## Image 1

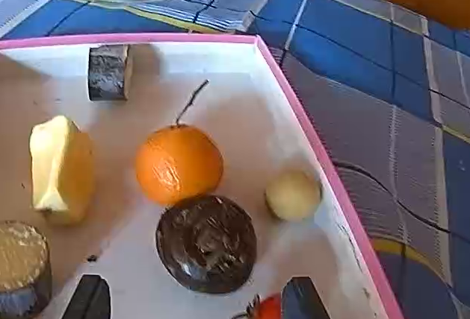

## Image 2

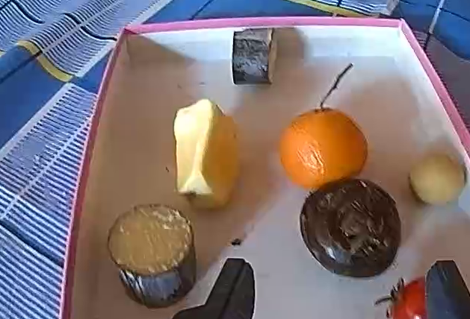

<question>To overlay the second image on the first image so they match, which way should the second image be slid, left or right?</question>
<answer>Left</answer>
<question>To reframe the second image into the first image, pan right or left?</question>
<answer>Right</answer>
